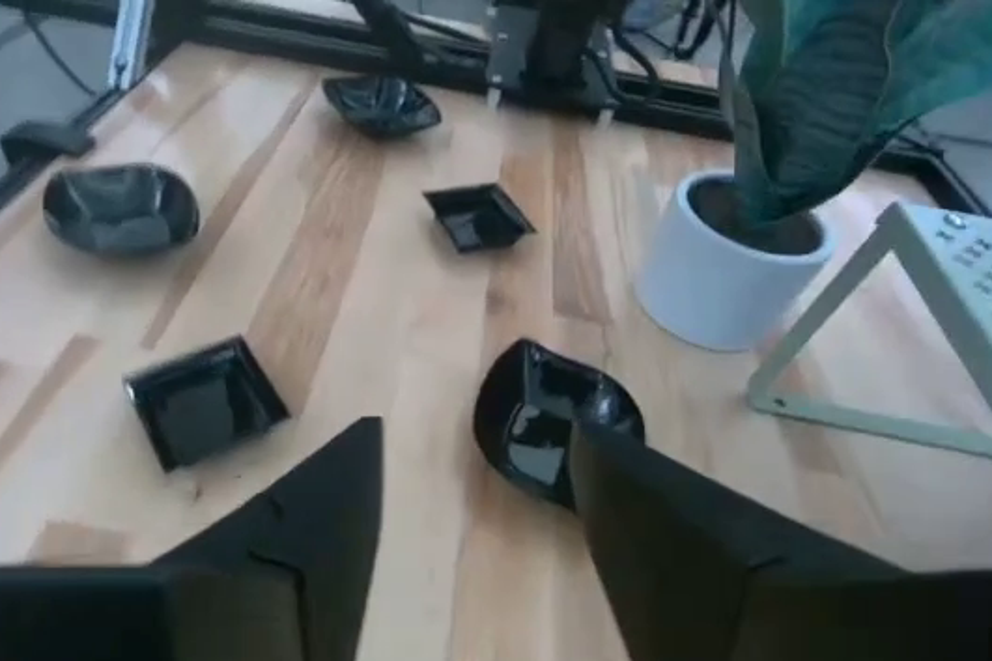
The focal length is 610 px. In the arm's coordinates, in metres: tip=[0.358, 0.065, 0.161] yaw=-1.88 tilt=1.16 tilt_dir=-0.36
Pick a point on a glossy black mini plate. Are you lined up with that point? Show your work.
Glossy black mini plate: at (206, 400)
Spot straight below the gripper: below the image
Offset right in the image ~ -0.100 m
Offset up in the image ~ 0.131 m
Image right, in the arm's axes = (cos(yaw), sin(yaw)) = (cos(-1.88), sin(-1.88)) = (-0.304, -0.953)
Image up, in the arm's axes = (-sin(yaw), cos(yaw)) = (0.953, -0.304)
Move = offset right * image right + offset up * image up = -0.100 * (-0.304, -0.953) + 0.131 * (0.953, -0.304) = (0.155, 0.055) m
Goal = tip + move = (0.358, 0.065) + (0.155, 0.055) = (0.513, 0.120) m
Length of the move = sqrt(0.155**2 + 0.055**2) = 0.164 m
Lined up (within 0.02 m)? 0.164 >= 0.02, so no
